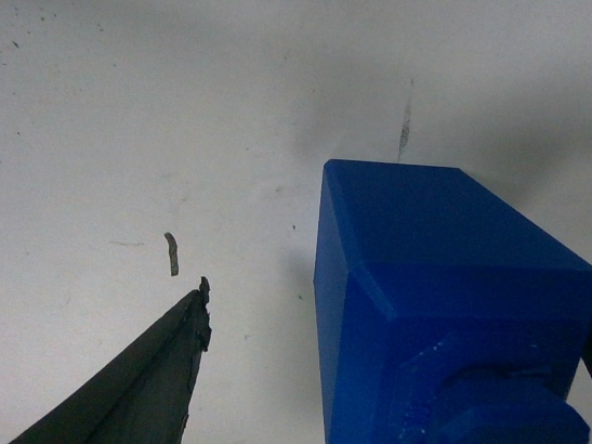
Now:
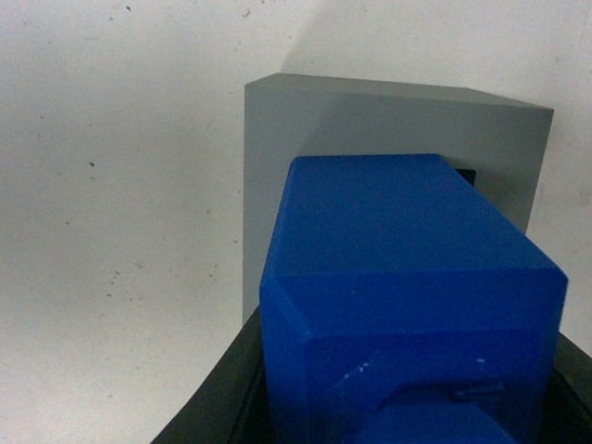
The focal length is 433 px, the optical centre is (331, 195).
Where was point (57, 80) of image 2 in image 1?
out of view
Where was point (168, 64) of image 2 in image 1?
out of view
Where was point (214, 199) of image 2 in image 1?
out of view
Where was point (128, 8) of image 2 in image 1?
out of view
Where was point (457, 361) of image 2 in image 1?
on the gripper
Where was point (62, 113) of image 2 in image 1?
out of view
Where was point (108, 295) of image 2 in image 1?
out of view
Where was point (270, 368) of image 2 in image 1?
on the gripper
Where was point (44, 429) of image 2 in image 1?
out of view
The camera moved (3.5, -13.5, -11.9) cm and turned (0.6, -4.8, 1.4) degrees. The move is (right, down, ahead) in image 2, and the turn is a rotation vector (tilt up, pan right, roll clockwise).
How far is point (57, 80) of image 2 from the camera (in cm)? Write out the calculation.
Match in image 1: out of view, so can't triangulate
Depth by eye ≈ 19.0 cm
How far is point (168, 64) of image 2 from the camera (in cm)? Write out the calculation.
Match in image 1: out of view, so can't triangulate
Depth by eye ≈ 19.0 cm
